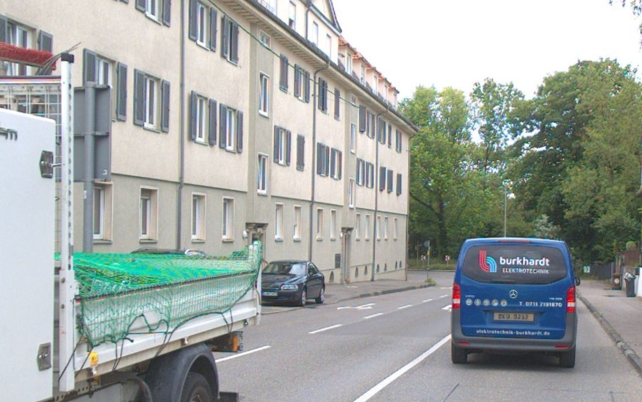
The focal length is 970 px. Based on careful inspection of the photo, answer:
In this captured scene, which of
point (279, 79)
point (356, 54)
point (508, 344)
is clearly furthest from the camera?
point (356, 54)

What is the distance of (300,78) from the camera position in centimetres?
4364

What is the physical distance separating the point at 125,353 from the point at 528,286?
28.8 ft

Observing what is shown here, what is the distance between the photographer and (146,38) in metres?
27.1

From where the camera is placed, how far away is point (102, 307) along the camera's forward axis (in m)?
5.21

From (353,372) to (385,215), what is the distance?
51.7 metres

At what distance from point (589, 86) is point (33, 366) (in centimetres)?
6213

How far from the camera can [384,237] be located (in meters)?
65.3

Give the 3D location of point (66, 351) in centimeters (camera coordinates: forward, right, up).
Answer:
(481, -124, -70)

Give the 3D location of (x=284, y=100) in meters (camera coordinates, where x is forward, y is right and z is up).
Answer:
(40.49, -1.49, 3.92)

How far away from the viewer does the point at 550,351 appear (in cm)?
1325

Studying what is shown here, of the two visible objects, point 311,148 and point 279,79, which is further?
point 311,148

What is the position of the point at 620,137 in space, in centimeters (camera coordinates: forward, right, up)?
(6352, 1991, 407)

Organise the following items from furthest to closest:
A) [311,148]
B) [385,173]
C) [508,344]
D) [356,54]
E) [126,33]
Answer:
[385,173], [356,54], [311,148], [126,33], [508,344]

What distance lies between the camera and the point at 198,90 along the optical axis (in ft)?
102

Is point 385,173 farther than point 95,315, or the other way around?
point 385,173

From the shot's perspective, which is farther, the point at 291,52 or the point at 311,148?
the point at 311,148

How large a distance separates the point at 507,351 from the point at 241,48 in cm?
2353

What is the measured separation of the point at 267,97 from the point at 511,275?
2535 centimetres

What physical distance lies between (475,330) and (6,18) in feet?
39.8

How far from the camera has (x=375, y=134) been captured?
60.7 m

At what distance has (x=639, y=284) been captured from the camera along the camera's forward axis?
43.5 meters

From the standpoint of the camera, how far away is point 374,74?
62655mm
